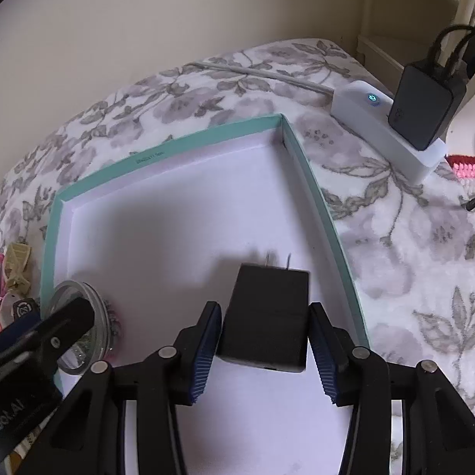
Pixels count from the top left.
true width of the black plug adapter at (266, 319) (m) ... 0.038
the black plug adapter at (266, 319) distance to camera (m) ... 0.104
